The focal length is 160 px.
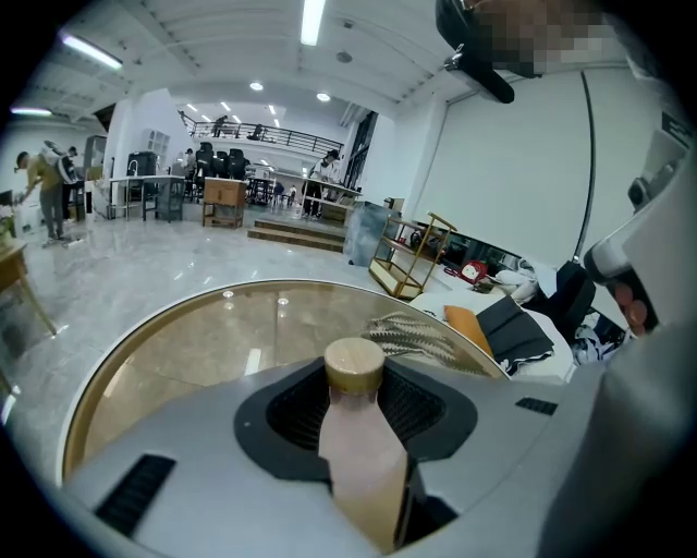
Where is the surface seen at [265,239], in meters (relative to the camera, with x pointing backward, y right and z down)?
(-2.077, -1.166, -0.536)

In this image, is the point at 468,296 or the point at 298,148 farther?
the point at 298,148

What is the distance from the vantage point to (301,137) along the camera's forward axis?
459.3 centimetres

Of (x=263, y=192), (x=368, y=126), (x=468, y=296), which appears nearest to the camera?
(x=468, y=296)

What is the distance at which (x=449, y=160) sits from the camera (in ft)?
4.79

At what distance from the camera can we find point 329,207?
372.1cm

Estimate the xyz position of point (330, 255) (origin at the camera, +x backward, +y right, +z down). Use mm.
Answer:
(-2164, -266, -303)

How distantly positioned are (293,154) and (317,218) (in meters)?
3.52

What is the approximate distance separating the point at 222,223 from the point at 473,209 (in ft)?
11.03

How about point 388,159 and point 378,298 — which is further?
point 388,159

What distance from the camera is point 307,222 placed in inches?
109.65

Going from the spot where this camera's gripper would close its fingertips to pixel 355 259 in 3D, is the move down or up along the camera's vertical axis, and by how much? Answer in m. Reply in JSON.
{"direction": "up", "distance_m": 0.282}

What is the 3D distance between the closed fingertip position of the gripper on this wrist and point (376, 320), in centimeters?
30.2

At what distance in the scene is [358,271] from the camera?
6.147 feet

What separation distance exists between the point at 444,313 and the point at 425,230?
2.412ft

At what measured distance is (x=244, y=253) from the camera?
4.923 ft

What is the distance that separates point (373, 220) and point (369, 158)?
95.01 inches

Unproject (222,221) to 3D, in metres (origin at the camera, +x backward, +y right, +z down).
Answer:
(-2.164, -2.030, -0.901)

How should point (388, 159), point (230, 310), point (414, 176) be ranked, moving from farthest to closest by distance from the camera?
point (388, 159), point (414, 176), point (230, 310)

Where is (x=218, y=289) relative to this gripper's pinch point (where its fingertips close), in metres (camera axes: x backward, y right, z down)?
(-0.135, -0.241, -0.034)

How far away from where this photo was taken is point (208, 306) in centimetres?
22.6

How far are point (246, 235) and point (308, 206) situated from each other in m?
1.67

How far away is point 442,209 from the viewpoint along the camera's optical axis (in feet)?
5.14

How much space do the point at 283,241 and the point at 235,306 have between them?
6.893ft

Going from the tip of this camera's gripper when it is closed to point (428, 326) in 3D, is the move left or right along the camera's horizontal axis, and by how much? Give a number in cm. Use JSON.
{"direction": "right", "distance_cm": 17.8}

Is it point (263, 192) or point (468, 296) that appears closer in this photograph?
point (468, 296)

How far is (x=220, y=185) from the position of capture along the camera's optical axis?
71.56 inches
